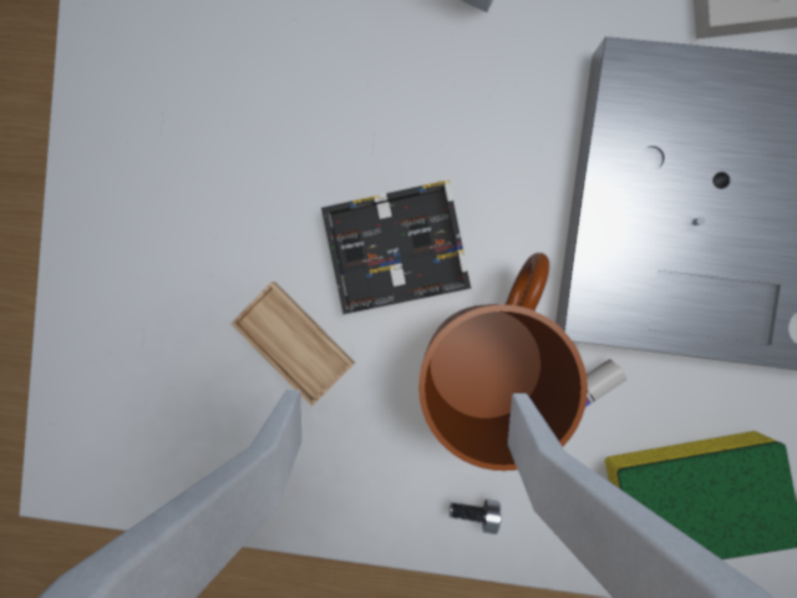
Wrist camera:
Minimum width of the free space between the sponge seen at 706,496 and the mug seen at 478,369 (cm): 6.5
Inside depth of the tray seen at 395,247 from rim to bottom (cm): 1.2
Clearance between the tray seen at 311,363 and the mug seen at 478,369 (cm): 5.2
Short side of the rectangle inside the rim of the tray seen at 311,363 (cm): 3.8
